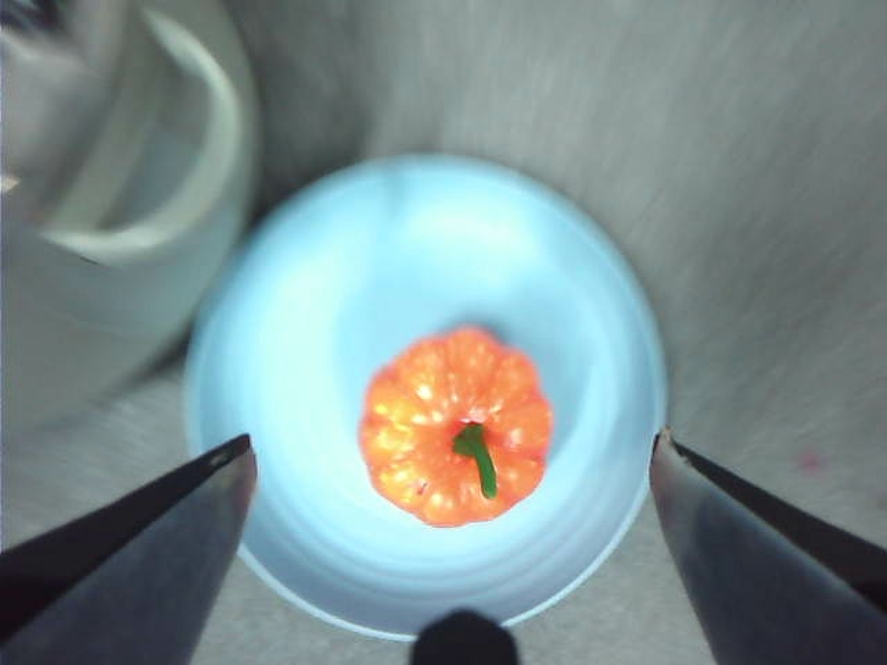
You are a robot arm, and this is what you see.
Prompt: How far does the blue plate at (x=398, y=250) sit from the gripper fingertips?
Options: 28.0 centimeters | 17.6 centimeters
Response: 17.6 centimeters

